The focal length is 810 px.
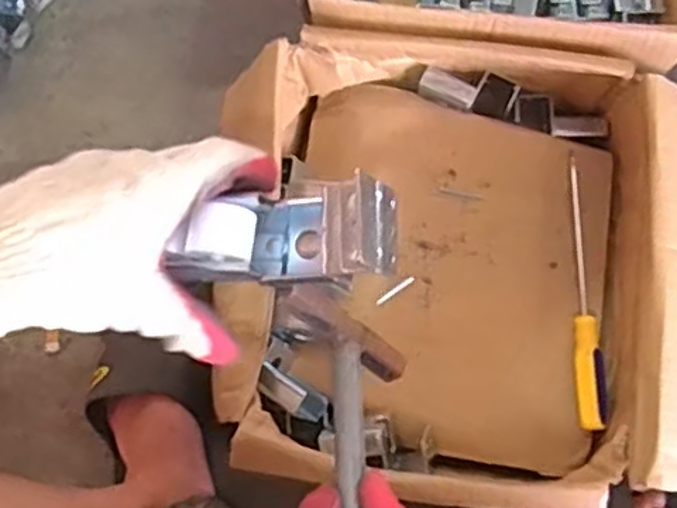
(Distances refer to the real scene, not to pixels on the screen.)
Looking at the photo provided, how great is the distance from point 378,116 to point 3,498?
0.405 m

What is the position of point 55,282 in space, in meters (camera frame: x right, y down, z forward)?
(-0.128, 0.013, 0.376)

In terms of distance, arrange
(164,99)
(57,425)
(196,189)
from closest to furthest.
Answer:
(196,189) → (57,425) → (164,99)

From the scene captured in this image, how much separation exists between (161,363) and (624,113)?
0.421 m

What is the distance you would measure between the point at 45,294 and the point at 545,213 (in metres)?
0.426

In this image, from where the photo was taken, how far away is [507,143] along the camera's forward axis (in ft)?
2.247

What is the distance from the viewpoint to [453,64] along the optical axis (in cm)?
66.3

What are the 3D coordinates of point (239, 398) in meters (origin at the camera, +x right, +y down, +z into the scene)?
(-0.071, 0.104, 0.590)

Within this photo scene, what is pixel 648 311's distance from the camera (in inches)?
22.75

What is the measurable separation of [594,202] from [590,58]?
118mm

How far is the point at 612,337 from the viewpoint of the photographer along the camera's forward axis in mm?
636

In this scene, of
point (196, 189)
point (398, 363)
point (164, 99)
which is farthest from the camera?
point (164, 99)

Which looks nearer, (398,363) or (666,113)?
(398,363)

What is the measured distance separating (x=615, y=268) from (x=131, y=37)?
1.654ft

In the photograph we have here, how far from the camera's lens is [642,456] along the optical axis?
54.9cm

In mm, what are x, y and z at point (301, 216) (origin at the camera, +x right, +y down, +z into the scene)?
(-21, -21, 451)

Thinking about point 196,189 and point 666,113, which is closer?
point 196,189

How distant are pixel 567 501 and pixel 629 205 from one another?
0.238 metres

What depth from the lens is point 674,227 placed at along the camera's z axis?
585 millimetres

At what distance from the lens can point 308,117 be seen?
2.354ft

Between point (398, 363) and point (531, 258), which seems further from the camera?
point (531, 258)

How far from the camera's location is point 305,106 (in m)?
0.716

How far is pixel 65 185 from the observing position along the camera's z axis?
0.388m
